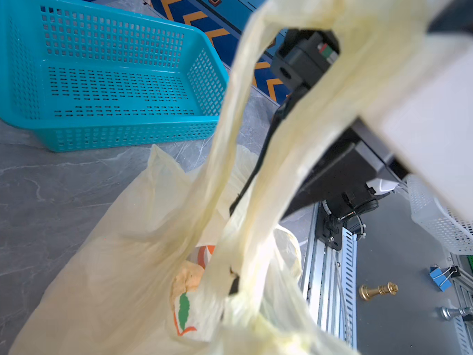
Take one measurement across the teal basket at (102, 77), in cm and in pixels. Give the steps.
Actual span ≈ 25.8 cm
Edges: (84, 148), (116, 9)
Span in pixels = √((116 - 84)² + (148 - 9)²) = 143 px
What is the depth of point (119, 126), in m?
0.324
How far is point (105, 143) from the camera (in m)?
0.386
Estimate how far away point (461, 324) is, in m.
0.613
